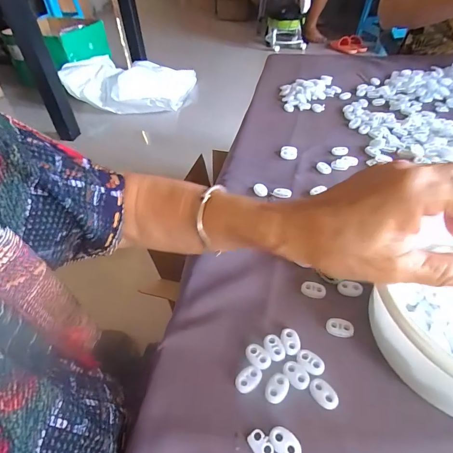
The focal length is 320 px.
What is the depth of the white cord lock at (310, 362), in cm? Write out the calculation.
Opposite edges: (299, 350), (322, 373)
Real span ≈ 2.6 cm
Apparent span = √((322 − 299)² + (373 − 350)²) = 33 px
Depth = focal length × real span ÷ apparent span = 320 × 2.6 ÷ 33 = 25.2 cm
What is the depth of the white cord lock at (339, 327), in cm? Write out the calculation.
Opposite edges: (325, 325), (354, 330)
Real span ≈ 2.5 cm
Apparent span = √((354 − 325)² + (330 − 325)²) = 29 px
Depth = focal length × real span ÷ apparent span = 320 × 2.5 ÷ 29 = 27.6 cm
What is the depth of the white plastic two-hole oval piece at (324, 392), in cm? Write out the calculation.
Opposite edges: (311, 381), (336, 406)
Real span ≈ 2.7 cm
Apparent span = √((336 − 311)² + (406 − 381)²) = 35 px
Depth = focal length × real span ÷ apparent span = 320 × 2.7 ÷ 35 = 24.7 cm
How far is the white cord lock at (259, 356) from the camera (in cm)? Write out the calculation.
Opposite edges: (247, 346), (268, 367)
Real span ≈ 2.4 cm
Apparent span = √((268 − 247)² + (367 − 346)²) = 30 px
Depth = focal length × real span ÷ apparent span = 320 × 2.4 ÷ 30 = 25.6 cm
